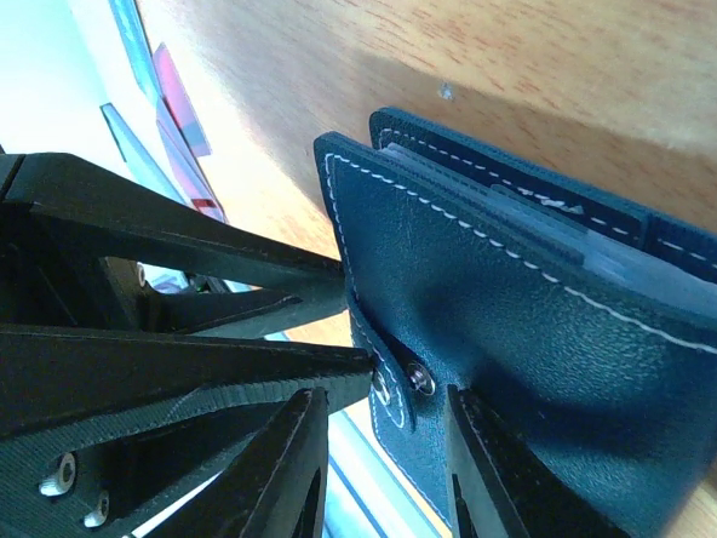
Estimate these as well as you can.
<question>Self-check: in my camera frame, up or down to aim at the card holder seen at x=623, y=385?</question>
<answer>Up.</answer>
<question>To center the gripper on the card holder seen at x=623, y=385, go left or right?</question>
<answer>Right.</answer>
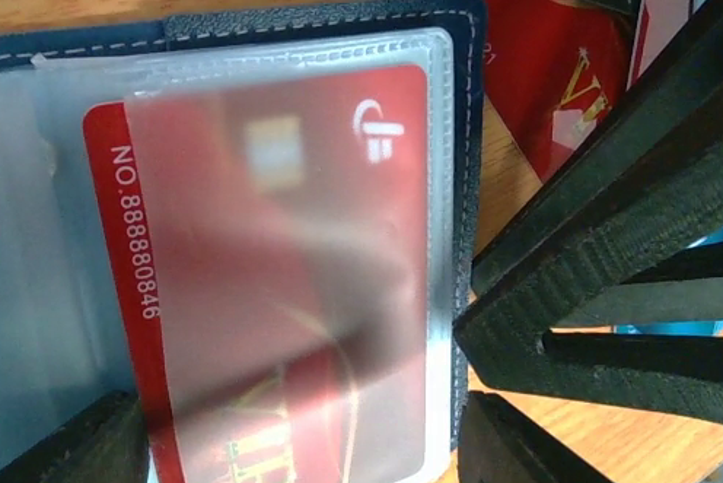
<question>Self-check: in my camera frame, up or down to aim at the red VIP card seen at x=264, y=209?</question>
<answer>Up.</answer>
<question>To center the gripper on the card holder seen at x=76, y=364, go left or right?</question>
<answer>Left.</answer>
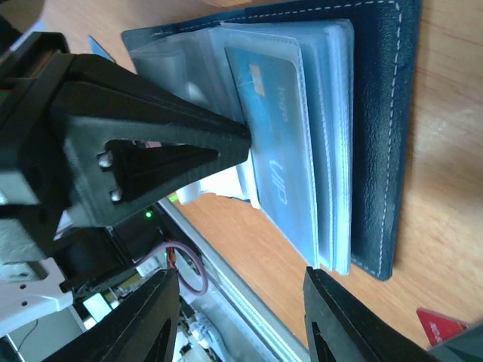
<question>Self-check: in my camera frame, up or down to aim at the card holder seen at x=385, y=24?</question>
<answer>Up.</answer>
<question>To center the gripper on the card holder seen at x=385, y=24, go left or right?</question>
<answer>Right.</answer>
